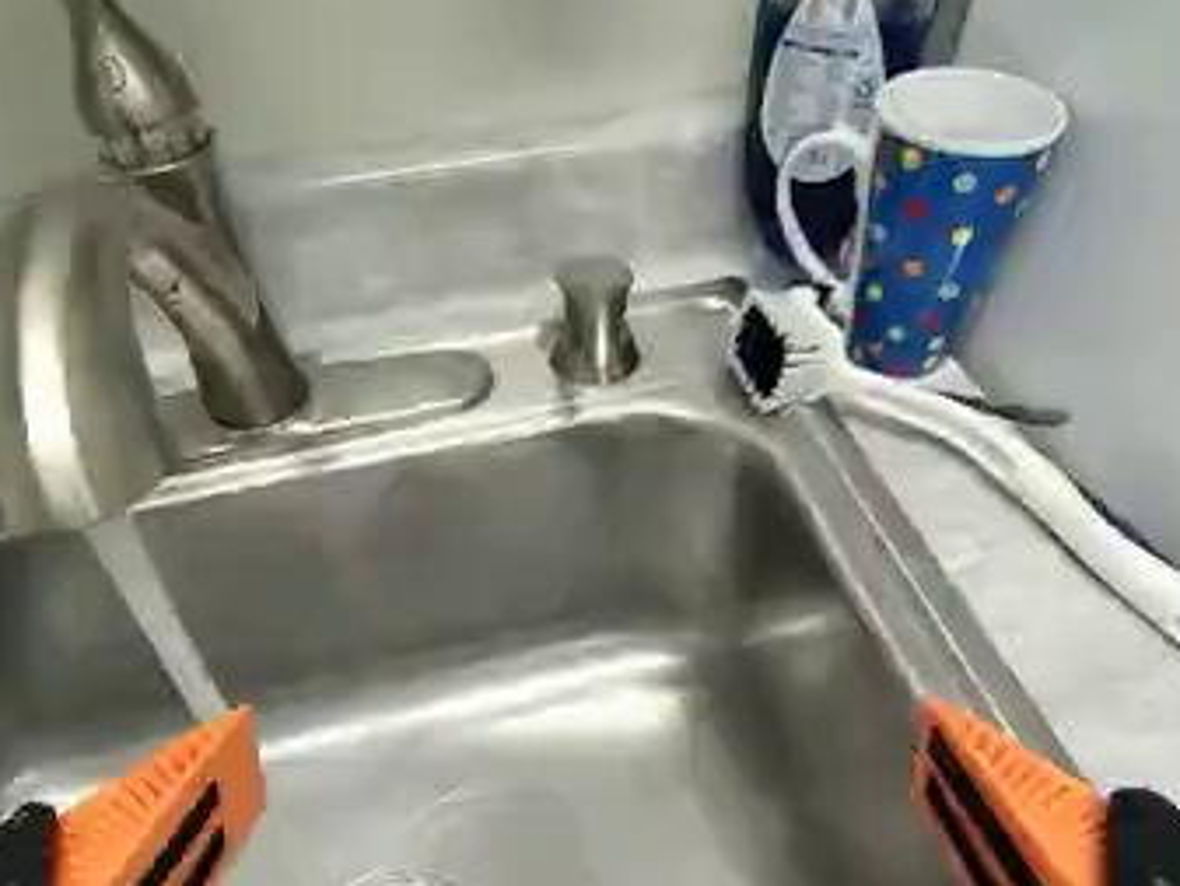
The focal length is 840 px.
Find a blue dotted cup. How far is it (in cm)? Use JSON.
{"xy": [954, 148], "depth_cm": 37.7}
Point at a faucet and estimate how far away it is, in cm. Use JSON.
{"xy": [68, 446], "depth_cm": 20.8}
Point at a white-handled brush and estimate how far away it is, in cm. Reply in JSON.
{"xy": [782, 355], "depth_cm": 43.9}
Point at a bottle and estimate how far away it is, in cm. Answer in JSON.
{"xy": [845, 5], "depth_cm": 41.2}
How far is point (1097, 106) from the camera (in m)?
0.38
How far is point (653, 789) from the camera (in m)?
0.55
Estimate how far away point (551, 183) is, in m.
0.51
